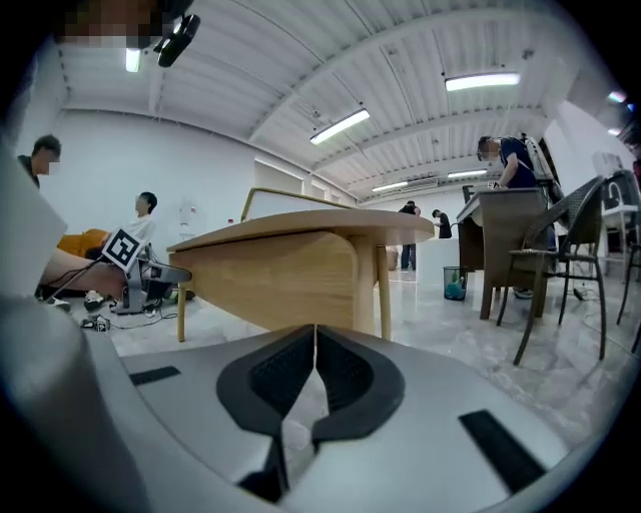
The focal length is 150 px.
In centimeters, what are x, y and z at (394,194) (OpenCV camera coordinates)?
(280.0, -212.5, 502.3)

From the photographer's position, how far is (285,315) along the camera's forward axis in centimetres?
15.2

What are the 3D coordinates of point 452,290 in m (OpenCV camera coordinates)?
(1.152, 0.322, 1.028)

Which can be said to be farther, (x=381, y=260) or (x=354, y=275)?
(x=381, y=260)

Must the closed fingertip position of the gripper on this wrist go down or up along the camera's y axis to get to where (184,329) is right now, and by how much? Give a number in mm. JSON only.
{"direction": "down", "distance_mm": 393}

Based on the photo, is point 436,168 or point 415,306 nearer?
point 415,306

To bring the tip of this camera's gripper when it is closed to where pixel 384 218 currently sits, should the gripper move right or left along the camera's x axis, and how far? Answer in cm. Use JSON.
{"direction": "right", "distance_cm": 6.5}

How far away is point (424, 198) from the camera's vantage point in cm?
440.2

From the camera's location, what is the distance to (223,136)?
7.354 feet

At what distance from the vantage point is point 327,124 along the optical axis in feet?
7.991

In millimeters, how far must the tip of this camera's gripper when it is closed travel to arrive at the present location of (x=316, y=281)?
39

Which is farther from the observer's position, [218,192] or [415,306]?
[218,192]

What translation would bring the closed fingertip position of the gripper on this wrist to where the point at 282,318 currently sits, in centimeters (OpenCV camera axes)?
(-3.1, 1.8, 4.8)

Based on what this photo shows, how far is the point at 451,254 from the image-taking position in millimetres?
1489

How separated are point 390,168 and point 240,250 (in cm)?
517.9

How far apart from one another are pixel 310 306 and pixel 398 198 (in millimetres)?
5980

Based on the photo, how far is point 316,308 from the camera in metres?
0.132

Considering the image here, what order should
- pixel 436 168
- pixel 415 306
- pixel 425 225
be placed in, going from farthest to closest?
pixel 436 168, pixel 415 306, pixel 425 225

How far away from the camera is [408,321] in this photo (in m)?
0.789

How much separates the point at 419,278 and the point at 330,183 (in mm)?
4172

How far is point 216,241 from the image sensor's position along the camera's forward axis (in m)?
0.203

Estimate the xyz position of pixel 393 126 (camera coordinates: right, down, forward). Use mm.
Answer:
(1528, -2562, 2359)

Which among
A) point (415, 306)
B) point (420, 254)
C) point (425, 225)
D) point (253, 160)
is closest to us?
point (425, 225)

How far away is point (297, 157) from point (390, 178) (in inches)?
114.60

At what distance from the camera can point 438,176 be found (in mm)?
3721

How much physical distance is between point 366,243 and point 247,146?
3687mm

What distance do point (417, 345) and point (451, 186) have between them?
560.5cm
